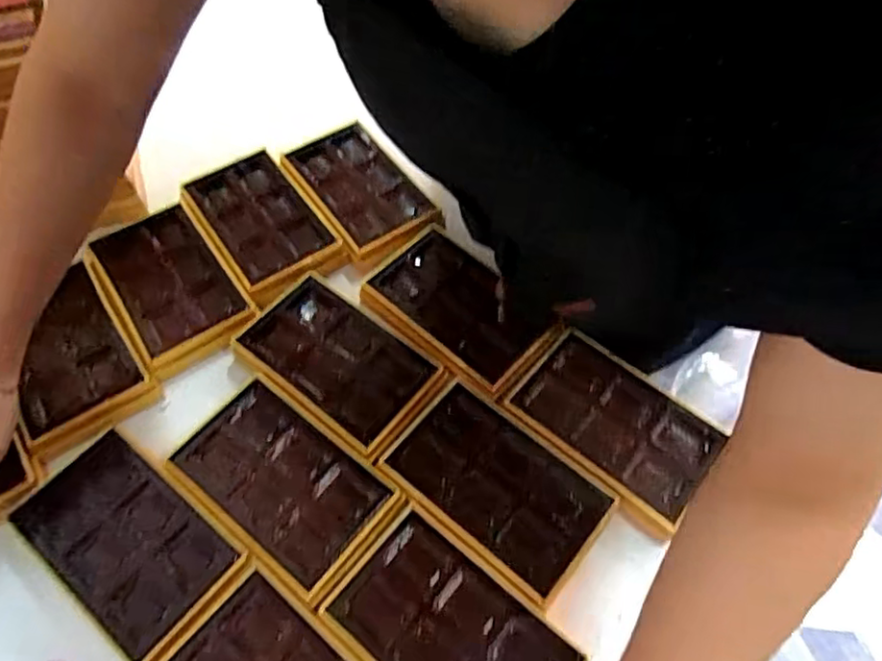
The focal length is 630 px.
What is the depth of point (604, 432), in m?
0.519
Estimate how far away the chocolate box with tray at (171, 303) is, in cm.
58.0
